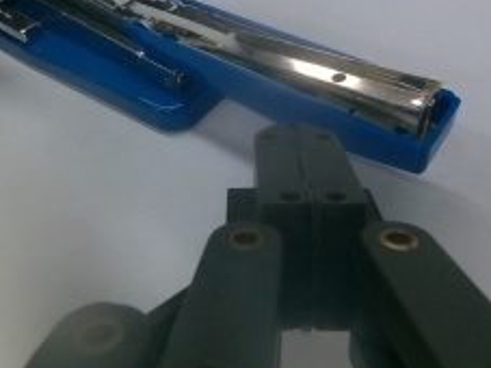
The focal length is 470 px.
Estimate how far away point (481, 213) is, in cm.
14.3
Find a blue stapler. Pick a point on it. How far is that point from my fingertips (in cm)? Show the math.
Where the fingertips would meet: at (287, 161), depth ≈ 11.2 cm
Blue stapler: at (163, 55), depth ≈ 16.7 cm
Forward = object depth − fingertip depth = 16.7 − 11.2 = 5.5 cm
Right of the fingertips ≈ -4.0 cm
Down from the fingertips ≈ -3.4 cm
Distance = √(forward² + right² + down²) = √(5.5² + (-4.0)² + (-3.4)²) = 7.6 cm
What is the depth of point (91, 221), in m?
0.151
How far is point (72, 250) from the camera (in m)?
0.144
